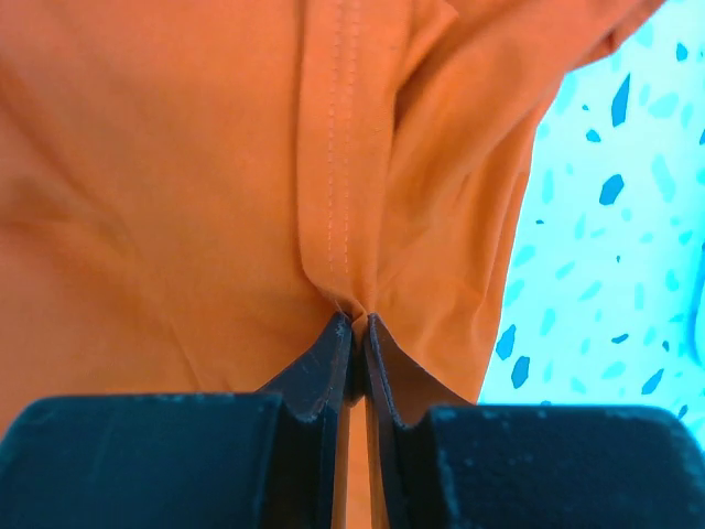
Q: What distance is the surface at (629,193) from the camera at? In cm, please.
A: The surface at (629,193) sits about 24.1 centimetres away.
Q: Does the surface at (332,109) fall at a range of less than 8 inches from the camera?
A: Yes
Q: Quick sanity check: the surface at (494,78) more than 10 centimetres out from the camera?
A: Yes
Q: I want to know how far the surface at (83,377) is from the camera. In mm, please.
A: Its depth is about 146 millimetres.
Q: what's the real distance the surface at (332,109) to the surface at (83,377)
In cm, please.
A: I'd say 12.3 centimetres.
